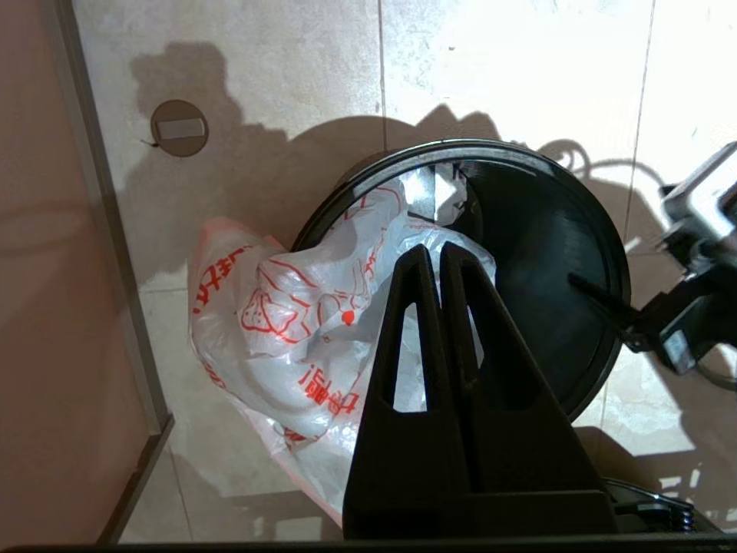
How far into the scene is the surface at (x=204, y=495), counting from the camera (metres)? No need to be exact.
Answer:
0.71 m.
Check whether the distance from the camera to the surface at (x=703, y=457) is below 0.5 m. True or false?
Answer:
False.
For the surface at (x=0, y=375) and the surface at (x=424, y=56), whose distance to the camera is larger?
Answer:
The surface at (x=424, y=56).
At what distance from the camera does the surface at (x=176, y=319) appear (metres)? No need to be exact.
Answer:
0.63 m.
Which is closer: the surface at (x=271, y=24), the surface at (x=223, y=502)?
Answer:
The surface at (x=271, y=24).
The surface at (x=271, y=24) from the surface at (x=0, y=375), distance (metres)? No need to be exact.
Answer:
0.40 m.
